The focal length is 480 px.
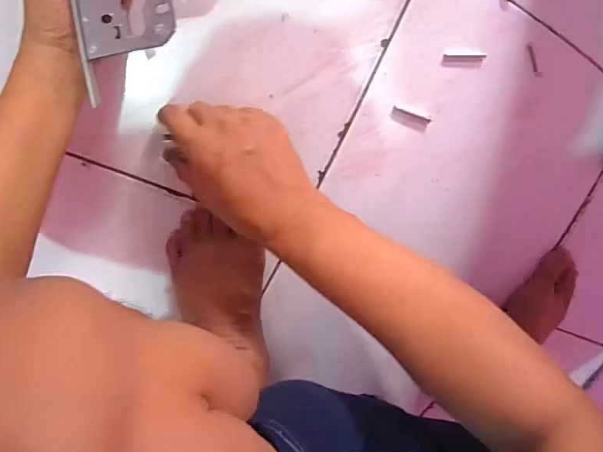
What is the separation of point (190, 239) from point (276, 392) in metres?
0.168

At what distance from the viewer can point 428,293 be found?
317 mm

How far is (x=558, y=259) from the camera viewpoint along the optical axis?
51.6 cm

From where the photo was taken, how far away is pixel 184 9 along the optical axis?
35.7 centimetres

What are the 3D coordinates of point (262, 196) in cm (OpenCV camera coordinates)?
(-2.8, -2.1, 33.9)

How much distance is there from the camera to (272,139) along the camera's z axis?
1.185 feet

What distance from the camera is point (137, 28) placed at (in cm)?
28.7

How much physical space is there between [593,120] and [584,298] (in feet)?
0.800

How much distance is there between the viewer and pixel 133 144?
0.419 m

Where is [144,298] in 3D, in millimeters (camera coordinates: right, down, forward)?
(-170, 81, 498)

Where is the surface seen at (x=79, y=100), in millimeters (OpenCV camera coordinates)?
(-160, -92, 312)

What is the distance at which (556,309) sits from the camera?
53.4cm

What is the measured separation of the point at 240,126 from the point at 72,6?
15.3 cm

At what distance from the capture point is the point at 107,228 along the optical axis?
1.509 feet

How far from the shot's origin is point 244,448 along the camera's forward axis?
0.179 meters
